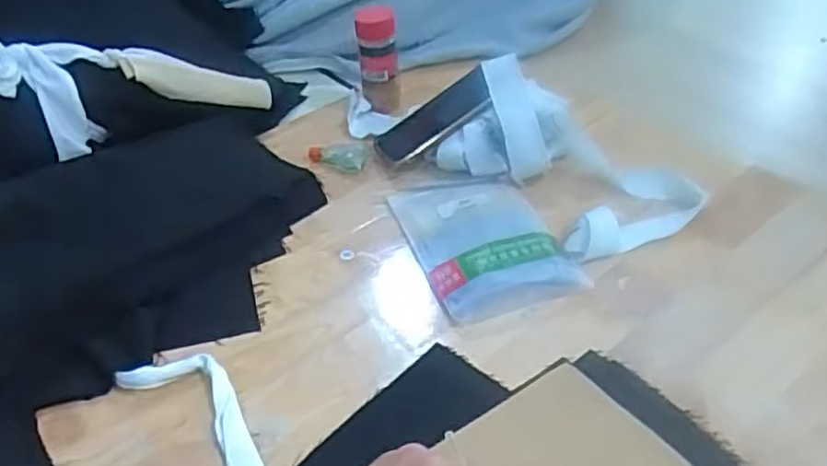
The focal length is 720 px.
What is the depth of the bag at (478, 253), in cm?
60.6
